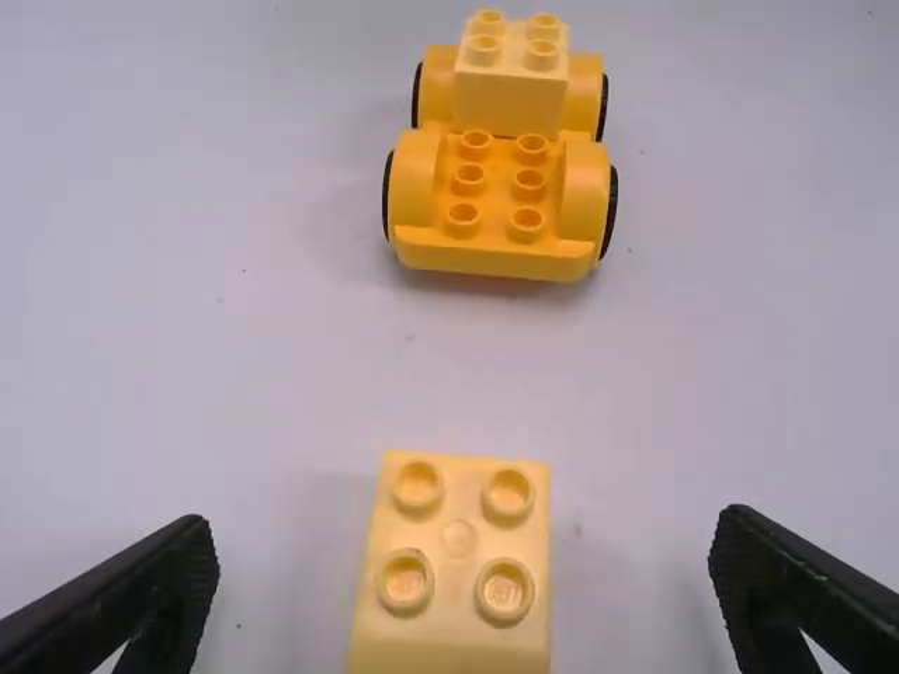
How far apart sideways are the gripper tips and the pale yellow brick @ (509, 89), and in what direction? Estimate: 0.013 m right.
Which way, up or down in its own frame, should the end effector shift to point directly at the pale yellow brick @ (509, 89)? It's up in the gripper's frame.
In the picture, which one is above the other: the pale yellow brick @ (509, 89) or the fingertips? In the picture, the pale yellow brick @ (509, 89) is above the fingertips.
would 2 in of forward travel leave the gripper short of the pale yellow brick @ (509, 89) yes
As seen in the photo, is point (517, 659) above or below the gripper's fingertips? Point (517, 659) appears below the gripper's fingertips in the photo.
